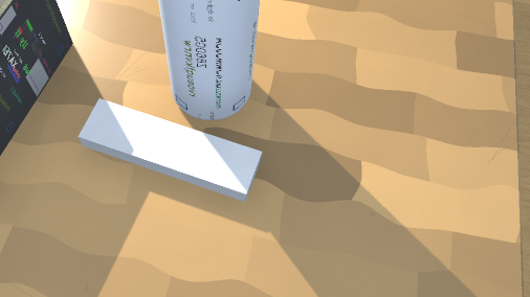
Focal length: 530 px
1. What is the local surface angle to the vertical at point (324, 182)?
Approx. 90 deg
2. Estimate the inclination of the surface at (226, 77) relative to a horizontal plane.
Approx. 90 deg
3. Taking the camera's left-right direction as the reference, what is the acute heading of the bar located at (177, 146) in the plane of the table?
Approx. 18 deg
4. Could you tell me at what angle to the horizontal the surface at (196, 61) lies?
Approx. 90 deg
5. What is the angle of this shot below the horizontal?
Approx. 63 deg
